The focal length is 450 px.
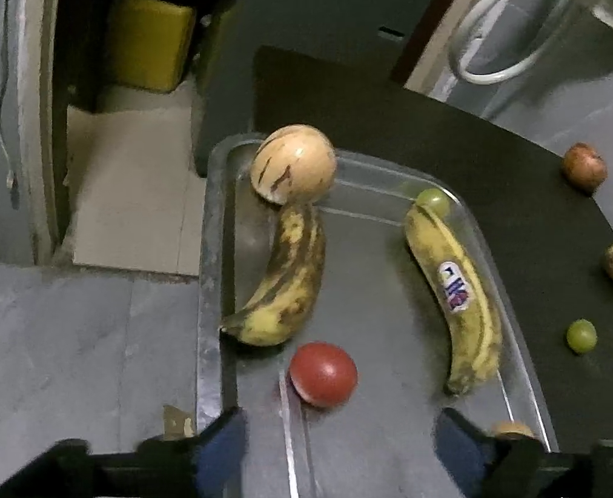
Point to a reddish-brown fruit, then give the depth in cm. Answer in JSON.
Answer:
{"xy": [585, 166], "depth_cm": 50.4}

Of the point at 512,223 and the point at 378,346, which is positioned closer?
the point at 378,346

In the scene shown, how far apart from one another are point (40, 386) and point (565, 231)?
101.1 centimetres

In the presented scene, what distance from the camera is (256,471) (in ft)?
0.58

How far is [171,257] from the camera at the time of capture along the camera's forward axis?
116.1 centimetres

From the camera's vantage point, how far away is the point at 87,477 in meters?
0.08

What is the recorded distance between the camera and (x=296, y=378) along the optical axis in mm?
201

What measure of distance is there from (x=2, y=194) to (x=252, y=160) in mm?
854

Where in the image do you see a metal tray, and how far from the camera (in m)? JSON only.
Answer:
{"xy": [214, 263], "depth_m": 0.227}

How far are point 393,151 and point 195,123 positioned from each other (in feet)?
3.79

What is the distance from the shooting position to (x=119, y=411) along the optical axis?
865 millimetres

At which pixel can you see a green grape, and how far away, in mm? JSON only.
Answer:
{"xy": [582, 335], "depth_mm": 296}

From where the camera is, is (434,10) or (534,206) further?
(434,10)

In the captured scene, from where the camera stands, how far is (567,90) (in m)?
0.61

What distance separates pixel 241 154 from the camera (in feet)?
1.00

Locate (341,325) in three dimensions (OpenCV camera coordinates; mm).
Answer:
(20, 43, 249)

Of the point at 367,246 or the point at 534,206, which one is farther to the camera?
the point at 534,206

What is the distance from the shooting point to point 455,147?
45.0 centimetres

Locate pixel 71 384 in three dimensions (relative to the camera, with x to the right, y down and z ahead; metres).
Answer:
(-0.527, 0.280, 0.863)

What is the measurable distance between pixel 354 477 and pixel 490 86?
802mm

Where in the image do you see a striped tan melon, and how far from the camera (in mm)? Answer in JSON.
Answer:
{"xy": [293, 163], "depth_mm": 265}
